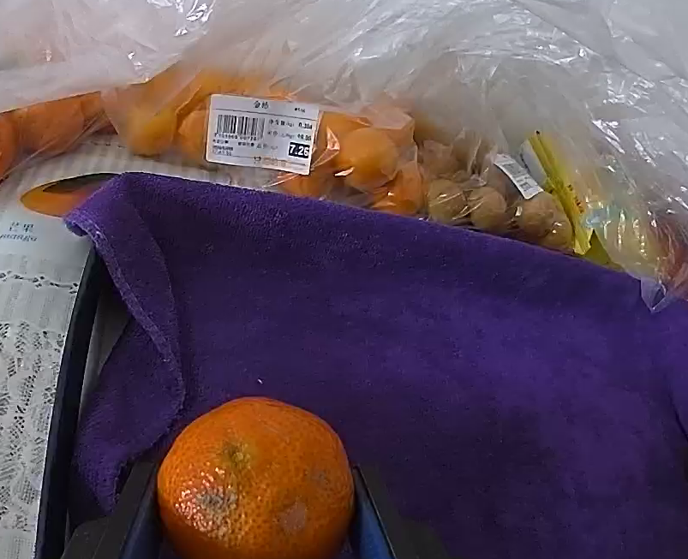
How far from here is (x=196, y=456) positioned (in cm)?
9.4

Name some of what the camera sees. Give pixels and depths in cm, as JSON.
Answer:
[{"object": "dark tray", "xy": [67, 382], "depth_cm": 12.1}, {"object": "purple towel", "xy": [435, 365], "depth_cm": 21.6}, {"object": "rough-skinned mandarin", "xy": [255, 493], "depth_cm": 8.8}]

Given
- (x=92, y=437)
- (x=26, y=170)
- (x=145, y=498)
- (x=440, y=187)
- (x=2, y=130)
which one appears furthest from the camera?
(x=440, y=187)

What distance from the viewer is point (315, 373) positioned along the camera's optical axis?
191 mm

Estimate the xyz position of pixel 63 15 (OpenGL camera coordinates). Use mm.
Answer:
(-82, 86, -132)

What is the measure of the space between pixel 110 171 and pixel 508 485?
0.24m

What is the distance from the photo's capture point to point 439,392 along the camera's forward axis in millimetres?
206

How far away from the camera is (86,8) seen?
133mm

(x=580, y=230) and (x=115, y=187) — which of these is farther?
(x=580, y=230)

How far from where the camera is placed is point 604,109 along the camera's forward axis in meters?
0.23

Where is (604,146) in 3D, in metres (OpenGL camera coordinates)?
(0.139, 0.072, -0.249)

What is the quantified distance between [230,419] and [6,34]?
0.14 metres

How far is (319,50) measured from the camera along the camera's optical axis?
224 millimetres

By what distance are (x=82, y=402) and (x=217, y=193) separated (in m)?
0.10

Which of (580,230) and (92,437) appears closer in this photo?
(92,437)

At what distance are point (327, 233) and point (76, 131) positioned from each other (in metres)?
0.15

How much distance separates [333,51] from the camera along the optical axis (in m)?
0.23

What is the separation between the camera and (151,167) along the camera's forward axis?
259 millimetres
